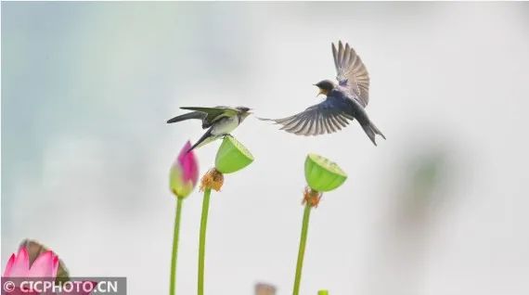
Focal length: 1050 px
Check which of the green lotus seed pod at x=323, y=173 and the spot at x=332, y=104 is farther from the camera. The spot at x=332, y=104
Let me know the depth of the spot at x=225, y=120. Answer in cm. Approx. 191 cm
